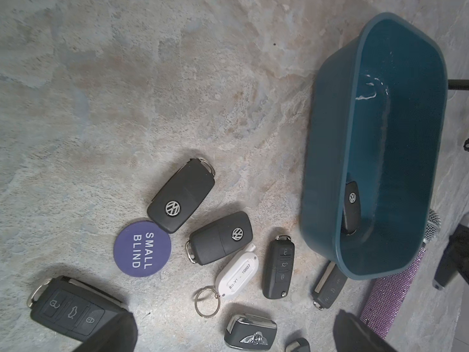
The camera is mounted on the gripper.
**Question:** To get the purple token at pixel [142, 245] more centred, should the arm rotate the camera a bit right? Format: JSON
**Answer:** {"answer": "no"}

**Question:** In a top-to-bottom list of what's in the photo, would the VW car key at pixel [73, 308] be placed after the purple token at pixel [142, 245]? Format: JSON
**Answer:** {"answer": "yes"}

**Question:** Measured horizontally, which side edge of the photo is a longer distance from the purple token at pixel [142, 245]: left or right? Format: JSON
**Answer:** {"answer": "right"}

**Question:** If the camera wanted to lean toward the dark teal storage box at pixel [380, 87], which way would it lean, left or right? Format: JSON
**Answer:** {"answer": "right"}

